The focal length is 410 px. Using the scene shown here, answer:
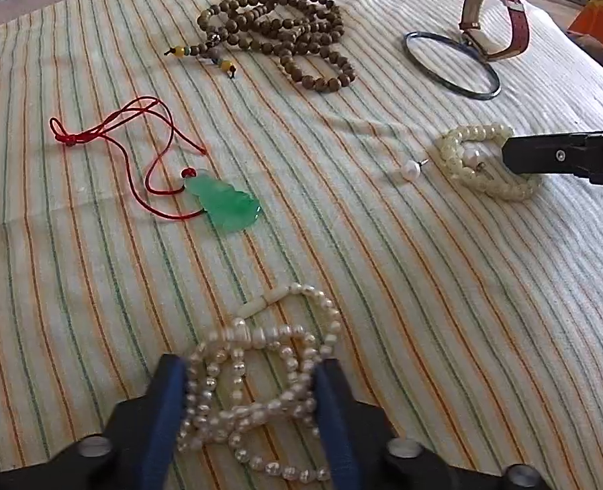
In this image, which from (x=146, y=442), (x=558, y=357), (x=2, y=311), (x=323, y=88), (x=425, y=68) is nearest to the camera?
(x=146, y=442)

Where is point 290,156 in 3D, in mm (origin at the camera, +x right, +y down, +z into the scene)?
(-4, -36, 166)

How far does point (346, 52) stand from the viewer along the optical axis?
0.219 m

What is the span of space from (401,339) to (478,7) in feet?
0.859

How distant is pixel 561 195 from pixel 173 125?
0.642 feet

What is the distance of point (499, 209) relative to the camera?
0.172 meters

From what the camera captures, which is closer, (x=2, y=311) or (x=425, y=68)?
(x=2, y=311)

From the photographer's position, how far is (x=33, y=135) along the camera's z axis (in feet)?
0.504

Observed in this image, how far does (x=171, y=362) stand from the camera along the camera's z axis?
105 millimetres

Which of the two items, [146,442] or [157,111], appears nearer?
[146,442]

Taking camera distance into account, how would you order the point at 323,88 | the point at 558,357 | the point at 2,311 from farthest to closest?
the point at 323,88 → the point at 558,357 → the point at 2,311

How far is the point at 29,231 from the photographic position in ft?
0.419

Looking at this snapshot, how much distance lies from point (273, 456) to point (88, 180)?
12.0 centimetres

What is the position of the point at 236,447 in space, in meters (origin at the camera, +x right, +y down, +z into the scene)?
(-0.017, 0.056, 0.104)

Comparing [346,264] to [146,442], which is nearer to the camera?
[146,442]

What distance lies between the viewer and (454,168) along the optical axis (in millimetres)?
178

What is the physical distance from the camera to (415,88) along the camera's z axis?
212 millimetres

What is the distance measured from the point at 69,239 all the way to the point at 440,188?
14.9 centimetres

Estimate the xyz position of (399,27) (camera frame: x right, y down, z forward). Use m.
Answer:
(0.072, -0.149, 0.253)

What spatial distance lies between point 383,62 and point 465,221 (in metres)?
0.113

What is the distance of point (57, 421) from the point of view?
9.7 cm

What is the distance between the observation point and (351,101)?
0.194 metres

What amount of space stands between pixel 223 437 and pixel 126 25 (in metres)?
0.236
